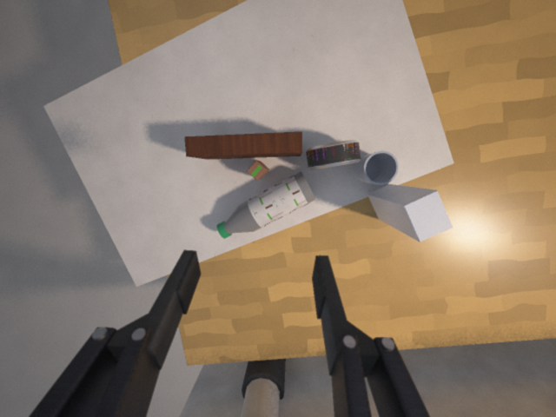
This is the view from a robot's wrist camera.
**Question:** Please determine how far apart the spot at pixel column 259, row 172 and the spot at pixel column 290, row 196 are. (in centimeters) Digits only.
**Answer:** 6.5

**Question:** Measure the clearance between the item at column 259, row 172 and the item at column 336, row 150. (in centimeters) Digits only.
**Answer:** 6.8

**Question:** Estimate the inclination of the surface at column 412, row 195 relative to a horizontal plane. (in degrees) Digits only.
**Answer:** 90

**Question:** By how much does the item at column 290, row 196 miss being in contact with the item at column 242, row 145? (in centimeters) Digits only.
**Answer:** 2.7

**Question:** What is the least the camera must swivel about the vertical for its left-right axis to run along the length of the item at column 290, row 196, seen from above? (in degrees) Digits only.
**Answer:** 28

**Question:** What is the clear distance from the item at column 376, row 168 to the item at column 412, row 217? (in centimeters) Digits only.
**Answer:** 1.7

